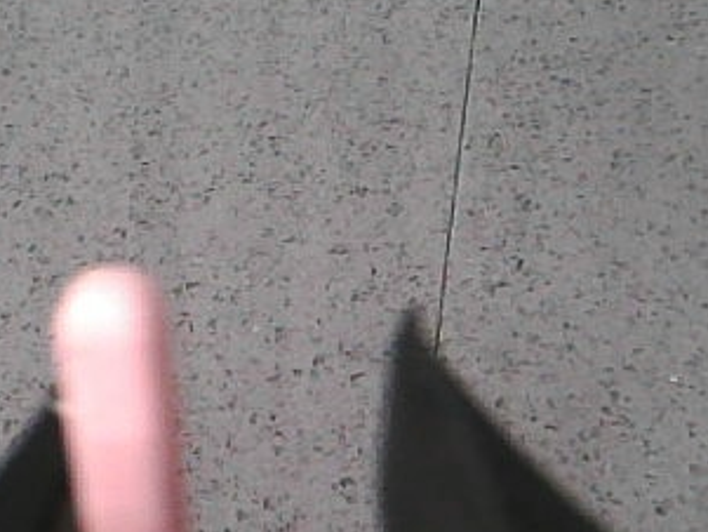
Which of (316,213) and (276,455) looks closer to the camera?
(276,455)

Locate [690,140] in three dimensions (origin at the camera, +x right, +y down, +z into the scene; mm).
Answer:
(103, -39, 368)

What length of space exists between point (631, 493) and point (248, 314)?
0.362 ft

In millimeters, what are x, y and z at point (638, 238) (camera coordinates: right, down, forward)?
(81, -8, 347)

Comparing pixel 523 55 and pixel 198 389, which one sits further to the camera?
pixel 523 55

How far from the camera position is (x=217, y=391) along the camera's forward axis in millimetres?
320

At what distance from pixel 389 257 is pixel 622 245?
0.217 ft

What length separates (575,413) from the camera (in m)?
0.315

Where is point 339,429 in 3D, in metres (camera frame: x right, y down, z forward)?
(-0.004, 0.043, 0.313)

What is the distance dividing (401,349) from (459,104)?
9.5 cm

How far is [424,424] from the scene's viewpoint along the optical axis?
0.100m

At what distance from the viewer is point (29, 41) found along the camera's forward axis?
406 millimetres

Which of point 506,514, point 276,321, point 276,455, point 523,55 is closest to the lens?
point 506,514

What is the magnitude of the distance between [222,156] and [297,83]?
40 mm

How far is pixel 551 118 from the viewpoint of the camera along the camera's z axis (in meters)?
0.376

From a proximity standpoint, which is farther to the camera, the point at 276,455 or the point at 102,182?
the point at 102,182

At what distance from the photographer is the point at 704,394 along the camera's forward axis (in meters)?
0.318

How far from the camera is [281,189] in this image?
0.361 m

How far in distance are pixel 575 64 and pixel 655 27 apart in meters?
0.033

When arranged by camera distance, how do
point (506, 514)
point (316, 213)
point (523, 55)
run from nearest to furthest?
point (506, 514)
point (316, 213)
point (523, 55)

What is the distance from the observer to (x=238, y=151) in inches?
14.60

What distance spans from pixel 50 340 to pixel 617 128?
0.610ft

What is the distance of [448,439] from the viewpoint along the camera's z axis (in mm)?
98
